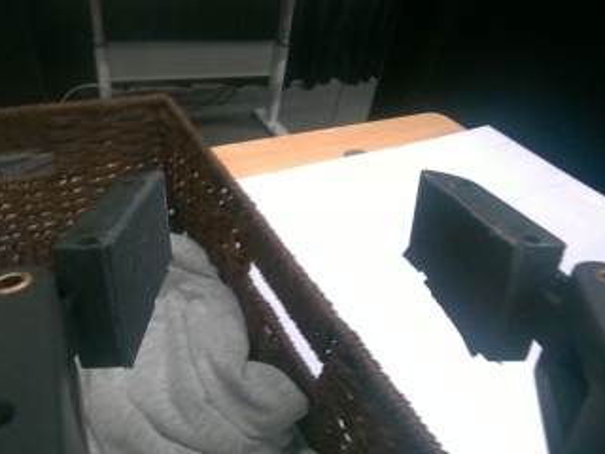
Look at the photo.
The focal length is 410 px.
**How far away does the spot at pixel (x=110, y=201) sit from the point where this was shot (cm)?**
8.9

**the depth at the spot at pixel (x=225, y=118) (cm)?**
195.9

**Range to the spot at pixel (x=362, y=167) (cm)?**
51.3

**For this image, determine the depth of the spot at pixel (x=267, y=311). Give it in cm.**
23.8

